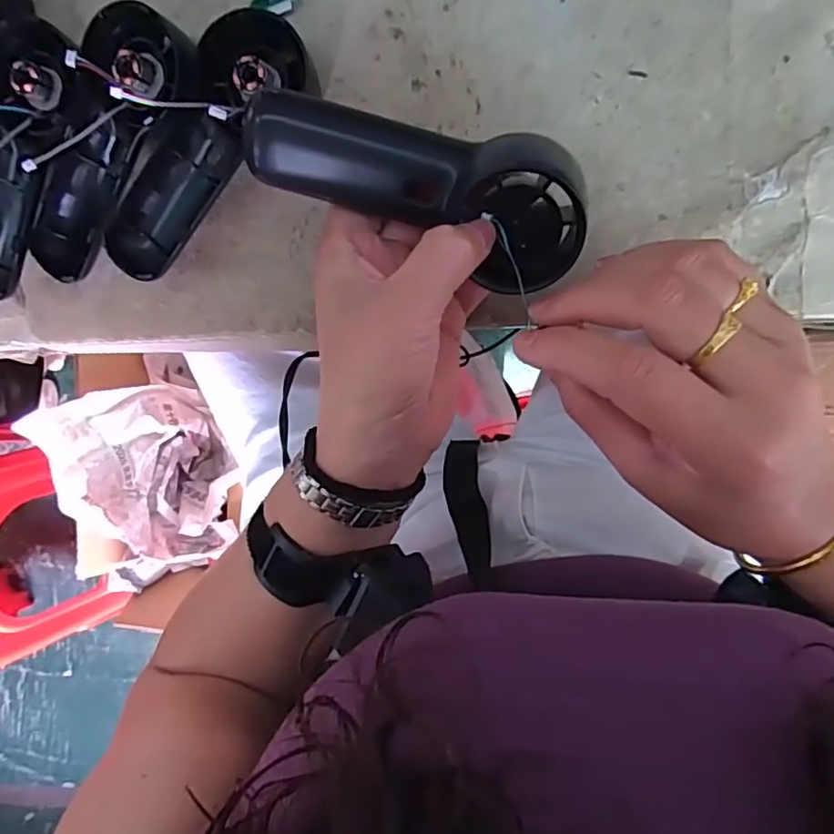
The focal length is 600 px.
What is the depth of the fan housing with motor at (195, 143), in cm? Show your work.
Endpoints: (287, 20), (108, 255)
True size ≈ 16.1 cm
Apparent size = √((287 - 108)² + (255 - 20)²) = 295 px
Depth = focal length × true size / apparent size = 600 × 16.1 / 295 = 32.7 cm
